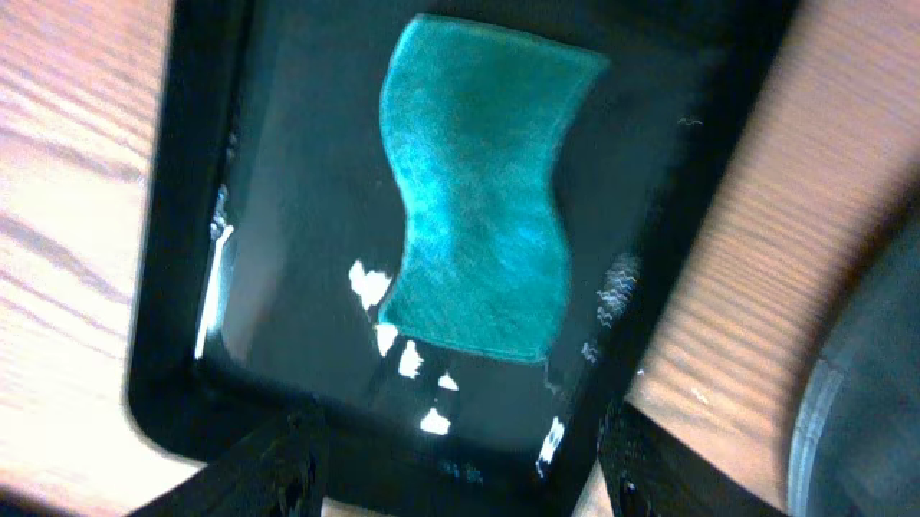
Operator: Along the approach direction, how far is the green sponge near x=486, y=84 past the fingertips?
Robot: Approx. 122mm.
